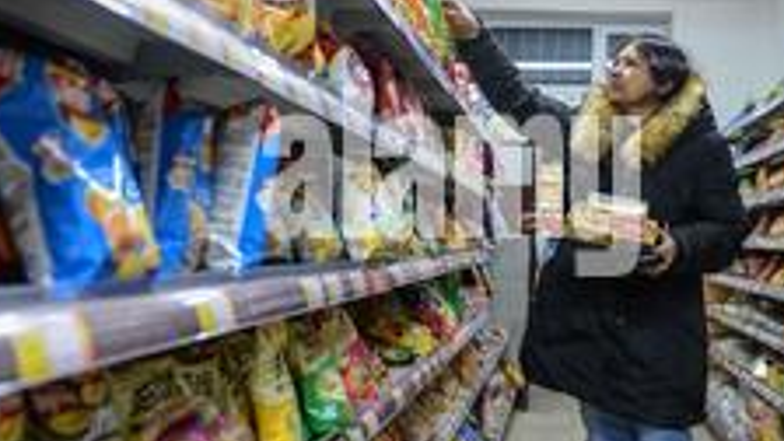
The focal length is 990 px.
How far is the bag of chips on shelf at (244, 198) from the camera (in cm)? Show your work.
Opposite edges: (254, 105), (234, 272)
Physical size ≈ 25.0 cm
Apparent size = √((254 - 234)² + (272 - 105)²) = 168 px
Depth = focal length · physical size / apparent size = 990 · 25.0 / 168 = 147.3 cm
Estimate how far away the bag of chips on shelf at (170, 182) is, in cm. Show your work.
Opposite edges: (171, 87), (171, 276)
Physical size ≈ 25.8 cm
Apparent size = 276 - 87 = 189 px
Depth = focal length · physical size / apparent size = 990 · 25.8 / 189 = 135.1 cm
